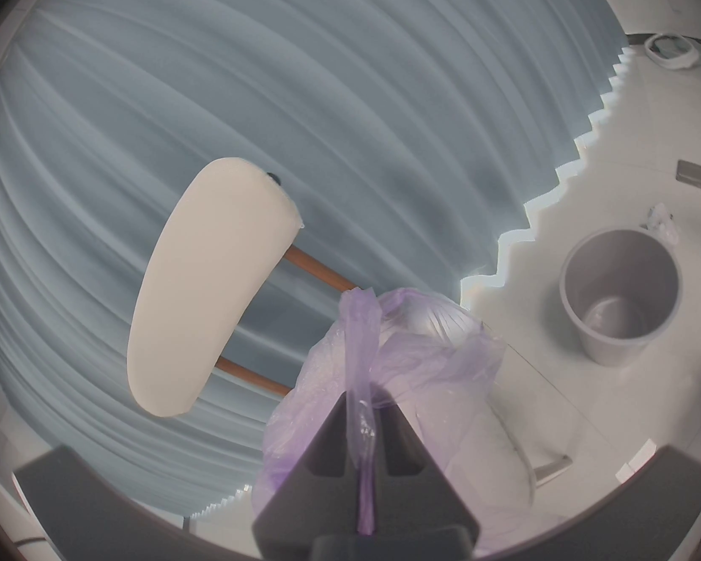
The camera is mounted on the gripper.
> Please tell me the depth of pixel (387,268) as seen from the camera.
53.5 centimetres
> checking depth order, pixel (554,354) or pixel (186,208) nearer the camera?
pixel (186,208)
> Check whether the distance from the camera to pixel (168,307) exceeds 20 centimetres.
yes
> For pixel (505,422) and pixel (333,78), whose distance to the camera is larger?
pixel (505,422)
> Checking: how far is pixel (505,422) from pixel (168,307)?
73.0 centimetres
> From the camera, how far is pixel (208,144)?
36.5 centimetres
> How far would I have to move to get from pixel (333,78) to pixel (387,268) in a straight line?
44.1 centimetres
